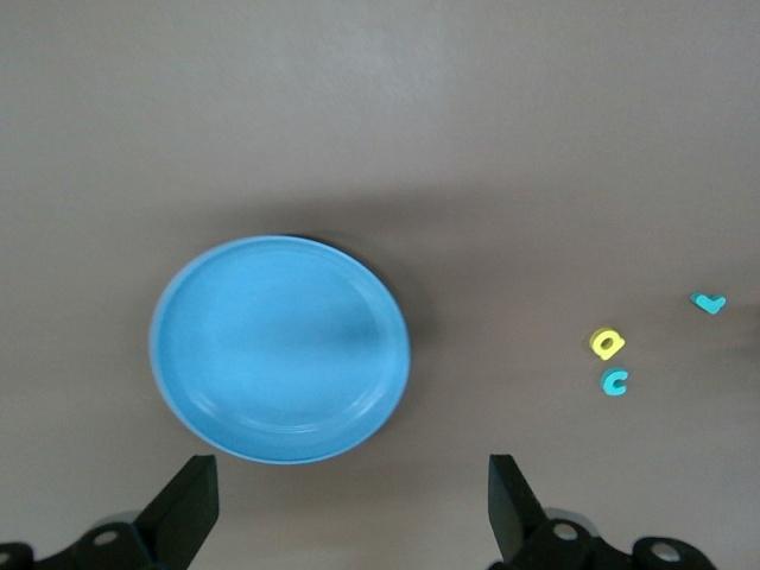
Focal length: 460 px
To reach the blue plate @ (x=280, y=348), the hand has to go left.
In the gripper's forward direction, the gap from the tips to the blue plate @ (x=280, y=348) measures 21.2 cm.
